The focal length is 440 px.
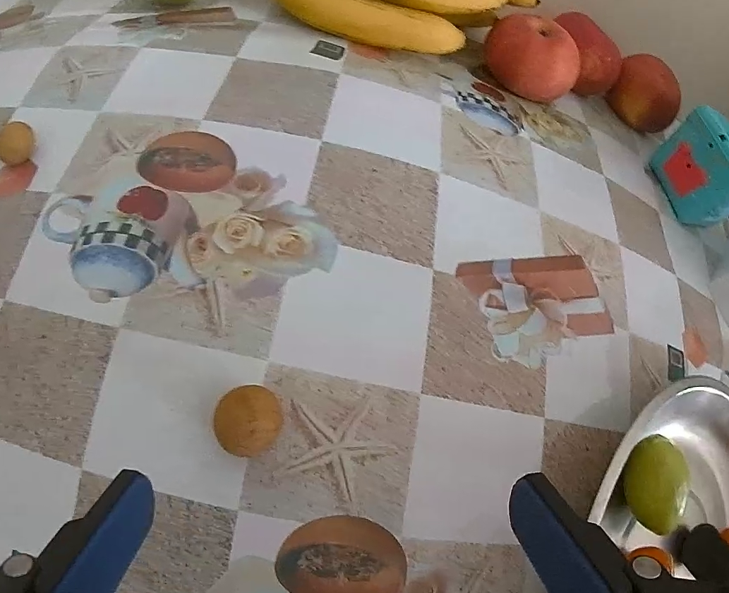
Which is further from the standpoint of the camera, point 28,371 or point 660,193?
point 660,193

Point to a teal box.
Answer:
(706, 175)

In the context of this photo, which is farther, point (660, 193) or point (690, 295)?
point (660, 193)

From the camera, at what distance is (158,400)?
0.152m

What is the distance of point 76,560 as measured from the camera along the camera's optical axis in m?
0.056

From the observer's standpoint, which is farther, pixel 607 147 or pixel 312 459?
pixel 607 147

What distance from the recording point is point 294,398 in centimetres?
16.6

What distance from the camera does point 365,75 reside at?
0.251 metres

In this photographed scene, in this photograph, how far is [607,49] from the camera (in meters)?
0.283

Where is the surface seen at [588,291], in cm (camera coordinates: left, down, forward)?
(-12.9, -0.6, 22.6)

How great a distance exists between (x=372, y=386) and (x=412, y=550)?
70 mm

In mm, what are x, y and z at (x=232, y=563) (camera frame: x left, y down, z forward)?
(48, 98, 133)

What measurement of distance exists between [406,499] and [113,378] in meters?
0.128

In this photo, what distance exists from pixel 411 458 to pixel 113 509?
12.1 centimetres

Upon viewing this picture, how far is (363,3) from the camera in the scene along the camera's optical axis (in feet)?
0.805

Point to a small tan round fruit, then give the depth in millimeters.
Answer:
(247, 420), 137 millimeters

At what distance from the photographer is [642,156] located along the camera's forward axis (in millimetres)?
315

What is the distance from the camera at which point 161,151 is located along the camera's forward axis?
0.647ft

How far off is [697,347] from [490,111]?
0.713 feet
